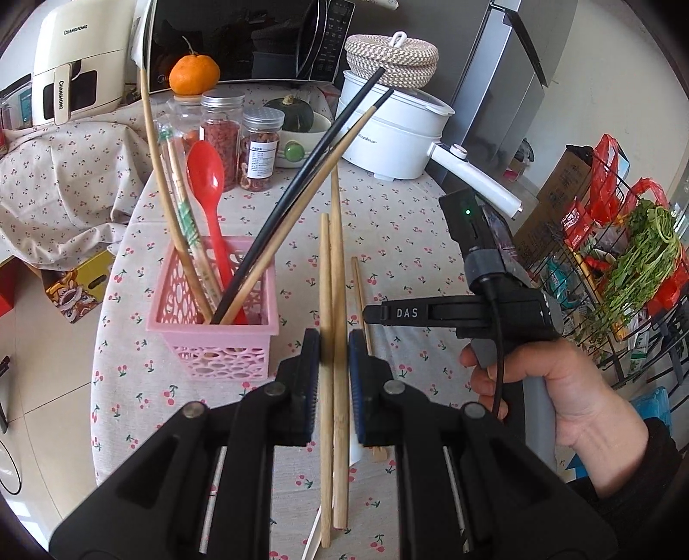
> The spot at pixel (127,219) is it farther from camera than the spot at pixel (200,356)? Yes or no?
yes
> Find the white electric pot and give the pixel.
(392,129)
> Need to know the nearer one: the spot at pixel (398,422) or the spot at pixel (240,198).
the spot at pixel (398,422)
